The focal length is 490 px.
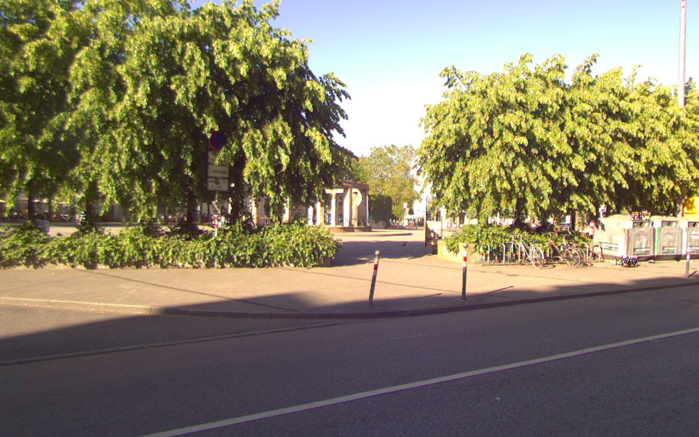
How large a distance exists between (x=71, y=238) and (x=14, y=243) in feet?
4.01

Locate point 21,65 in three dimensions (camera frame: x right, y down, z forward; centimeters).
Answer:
(-784, -353, 1256)

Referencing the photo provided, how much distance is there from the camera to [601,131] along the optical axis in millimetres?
16350

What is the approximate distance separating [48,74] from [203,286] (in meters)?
7.10

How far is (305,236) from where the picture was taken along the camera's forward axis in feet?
46.5

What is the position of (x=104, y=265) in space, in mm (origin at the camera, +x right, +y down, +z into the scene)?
(-6216, 1161, 13250)

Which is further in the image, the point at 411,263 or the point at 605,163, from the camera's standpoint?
the point at 605,163

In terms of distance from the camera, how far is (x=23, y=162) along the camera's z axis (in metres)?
13.2

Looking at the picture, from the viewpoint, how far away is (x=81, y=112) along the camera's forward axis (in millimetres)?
11978

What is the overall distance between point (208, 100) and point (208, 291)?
5348mm

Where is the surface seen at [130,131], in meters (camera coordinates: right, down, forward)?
(-5.19, -2.00, 12.27)

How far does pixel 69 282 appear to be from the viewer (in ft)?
35.0

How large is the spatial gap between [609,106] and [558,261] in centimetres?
575

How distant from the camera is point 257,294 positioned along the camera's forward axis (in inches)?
369

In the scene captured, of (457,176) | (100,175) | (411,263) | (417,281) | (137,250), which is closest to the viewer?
(417,281)

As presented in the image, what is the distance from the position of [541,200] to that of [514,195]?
244 cm

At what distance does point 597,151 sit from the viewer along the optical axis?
53.9ft

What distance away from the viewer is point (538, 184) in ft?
50.0

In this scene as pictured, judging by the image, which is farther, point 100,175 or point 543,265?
point 543,265

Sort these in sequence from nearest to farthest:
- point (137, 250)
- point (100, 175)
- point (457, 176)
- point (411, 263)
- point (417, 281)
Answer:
point (417, 281) → point (100, 175) → point (137, 250) → point (411, 263) → point (457, 176)

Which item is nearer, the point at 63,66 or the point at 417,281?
the point at 417,281

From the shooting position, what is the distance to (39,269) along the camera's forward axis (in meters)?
12.5

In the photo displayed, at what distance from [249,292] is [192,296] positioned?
3.41 ft
